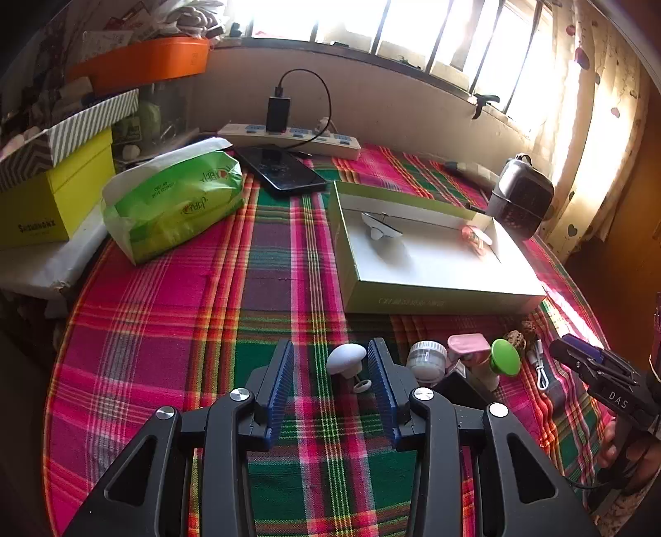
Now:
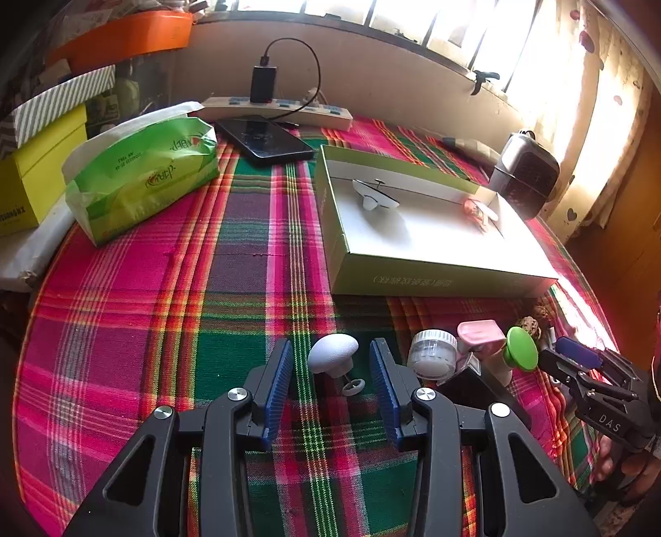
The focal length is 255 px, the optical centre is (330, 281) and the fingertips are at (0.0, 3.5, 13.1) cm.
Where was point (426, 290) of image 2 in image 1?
[425, 309]
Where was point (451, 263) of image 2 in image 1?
[447, 287]
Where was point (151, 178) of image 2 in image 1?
[186, 207]
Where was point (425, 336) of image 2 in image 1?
[420, 346]
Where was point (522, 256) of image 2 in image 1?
[512, 278]
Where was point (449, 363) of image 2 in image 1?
[440, 368]
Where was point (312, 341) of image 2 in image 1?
[329, 350]
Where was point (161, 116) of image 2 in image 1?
[194, 152]
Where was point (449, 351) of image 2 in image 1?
[439, 358]
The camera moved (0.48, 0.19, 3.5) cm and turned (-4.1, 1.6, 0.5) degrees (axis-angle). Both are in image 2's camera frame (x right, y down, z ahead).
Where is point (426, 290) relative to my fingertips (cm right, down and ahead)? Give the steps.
In image 1: (425, 309)
Lens distortion: small
Without the rotation = (425, 309) rotated by (4.1, -1.6, -0.5) degrees = (417, 290)
Disparity in x = 417 - 426 = -9 px, too small to triangulate
Depth by eye: about 16.4 cm
Right of the camera: about 6.5 cm
Down from the camera: about 0.6 cm
From the fingertips = (right, down, depth) - fingertips = (6.5, 0.6, 16.4) - (0.0, 3.5, 13.1) = (6.5, -2.9, 3.3) cm
Would closing now pinch that exact spot? no
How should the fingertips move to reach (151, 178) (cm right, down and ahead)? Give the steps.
In image 1: (186, 207)
Lens distortion: too large to triangulate
Depth by eye: about 14.8 cm
Right of the camera: about -13.6 cm
Down from the camera: about -7.9 cm
From the fingertips = (right, down, depth) - fingertips = (-13.6, -7.9, 14.8) - (0.0, 3.5, 13.1) = (-13.6, -11.4, 1.7) cm
Would closing now pinch that exact spot? no
